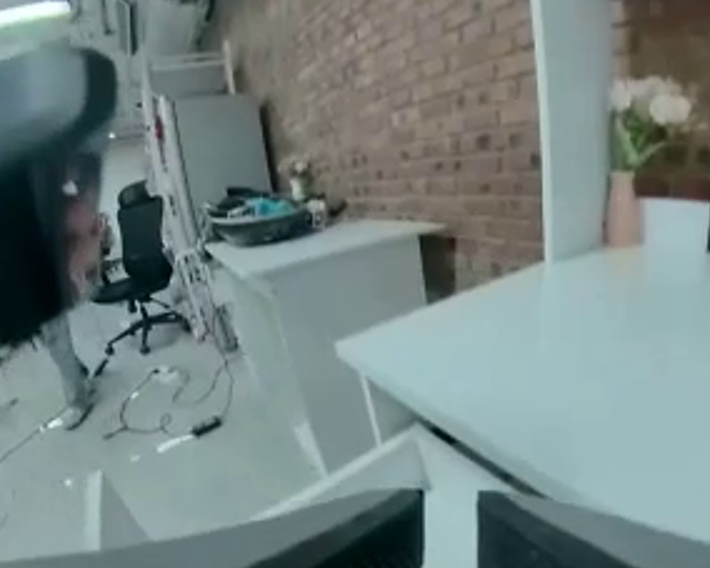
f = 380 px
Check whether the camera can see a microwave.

No.

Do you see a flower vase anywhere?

Yes.

